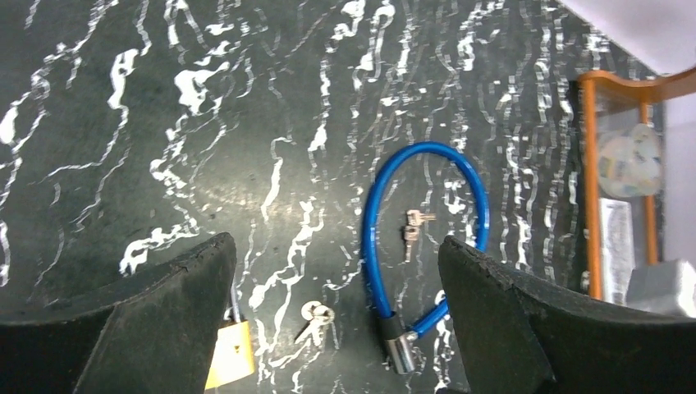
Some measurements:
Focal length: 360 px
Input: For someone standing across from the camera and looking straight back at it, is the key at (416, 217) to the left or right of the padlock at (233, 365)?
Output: left
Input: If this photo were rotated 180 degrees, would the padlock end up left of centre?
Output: no
